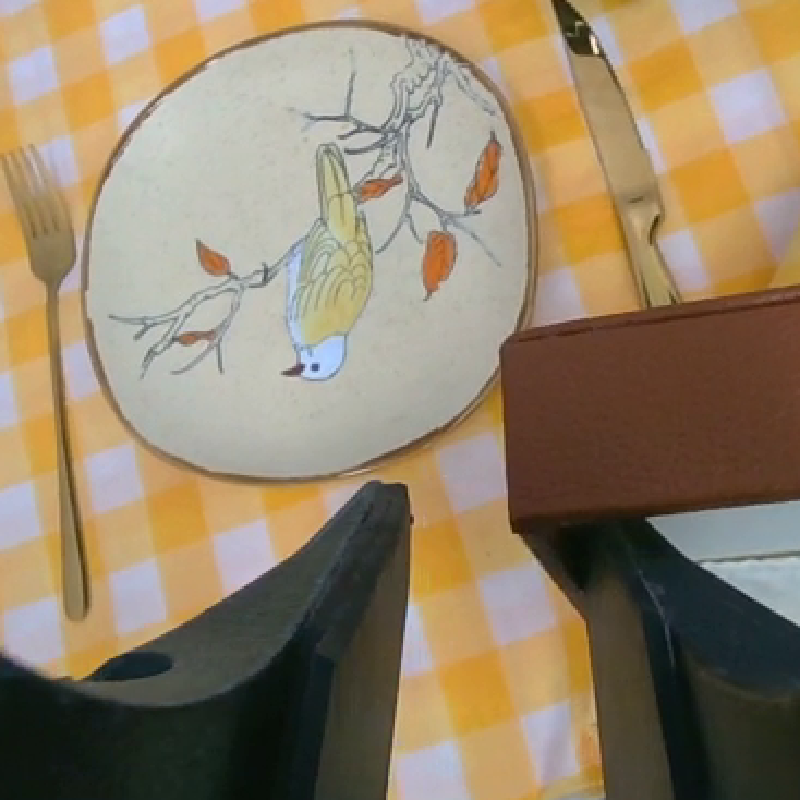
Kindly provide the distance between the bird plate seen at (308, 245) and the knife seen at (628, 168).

13.7 cm.

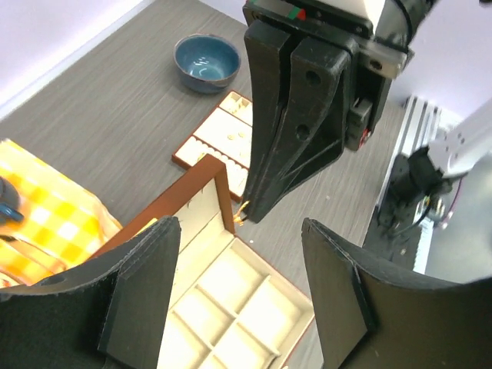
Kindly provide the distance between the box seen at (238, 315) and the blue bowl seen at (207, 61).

53.5 cm.

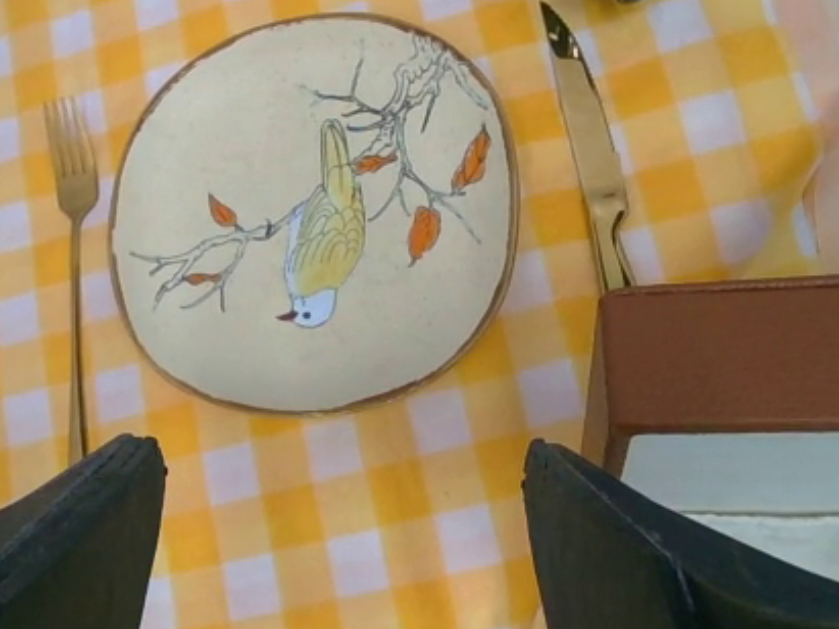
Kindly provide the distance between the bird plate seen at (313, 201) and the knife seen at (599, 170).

13.4 cm.

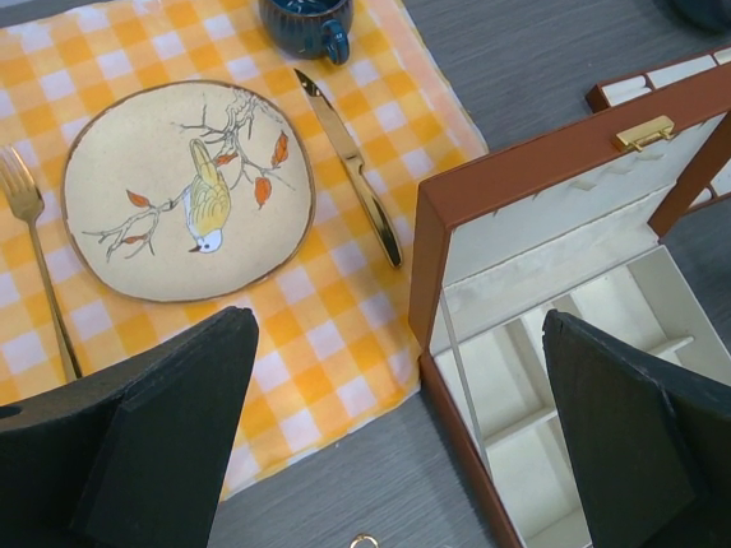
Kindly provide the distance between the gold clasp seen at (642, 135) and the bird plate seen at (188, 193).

34.9 cm.

